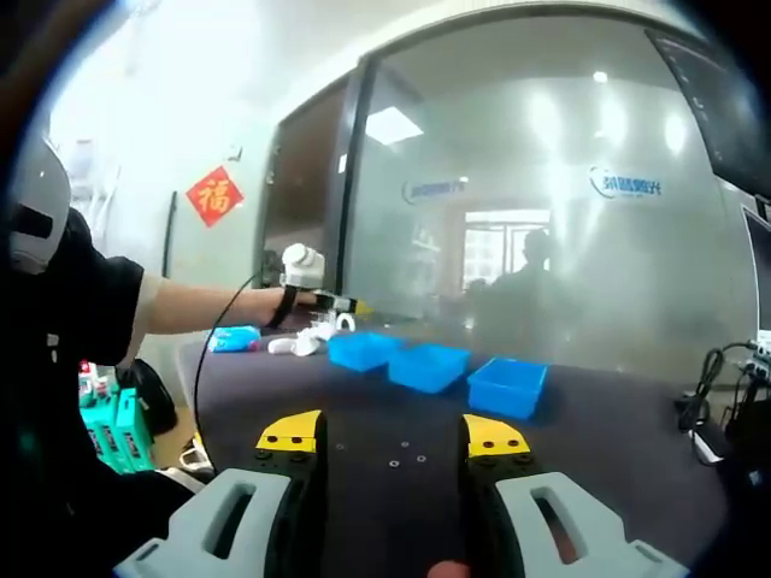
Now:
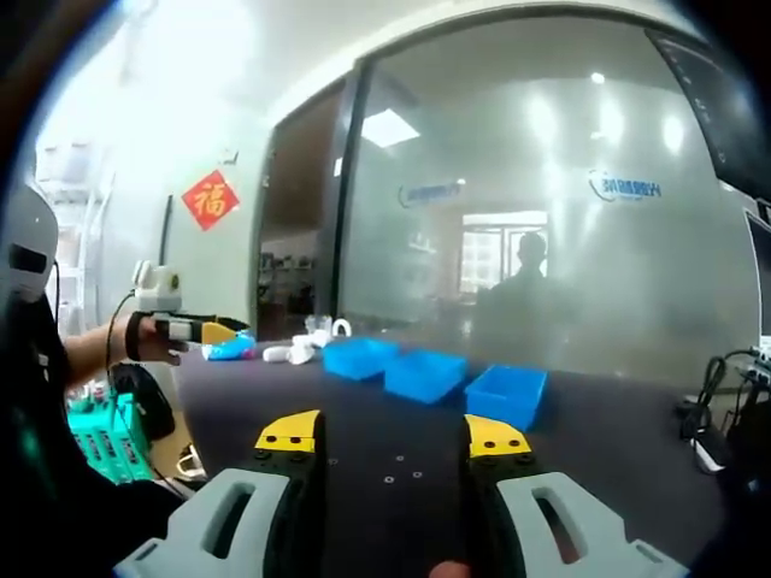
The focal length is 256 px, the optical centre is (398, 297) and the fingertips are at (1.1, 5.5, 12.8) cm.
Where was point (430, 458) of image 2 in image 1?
[433, 446]
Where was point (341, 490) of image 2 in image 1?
[346, 477]
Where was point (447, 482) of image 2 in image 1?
[448, 476]
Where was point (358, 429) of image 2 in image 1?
[362, 418]
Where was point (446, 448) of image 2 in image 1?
[449, 436]
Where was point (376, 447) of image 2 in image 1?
[379, 437]
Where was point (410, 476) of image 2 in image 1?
[414, 460]
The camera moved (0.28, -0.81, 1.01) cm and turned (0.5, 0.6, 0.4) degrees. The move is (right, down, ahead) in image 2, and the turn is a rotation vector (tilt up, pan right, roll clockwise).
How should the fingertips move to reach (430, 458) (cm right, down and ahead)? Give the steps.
In image 1: (433, 446)
Lens distortion: too large to triangulate
Estimated depth ~ 27.0 cm
Right of the camera ~ 4.0 cm
Down from the camera ~ 19.9 cm
Offset = (right, down, depth) - fingertips = (4.0, 19.9, 27.0) - (1.1, 5.5, 12.8) = (2.9, 14.4, 14.2) cm
Is that point where the fingertips would close? no
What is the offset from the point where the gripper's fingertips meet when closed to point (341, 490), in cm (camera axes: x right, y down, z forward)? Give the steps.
In image 1: (346, 477)
Lens distortion: too large to triangulate
Estimated depth ~ 20.1 cm
Right of the camera ~ -5.8 cm
Down from the camera ~ 19.6 cm
Offset = (right, down, depth) - fingertips = (-5.8, 19.6, 20.1) - (1.1, 5.5, 12.8) = (-6.9, 14.1, 7.3) cm
Is that point where the fingertips would close? no
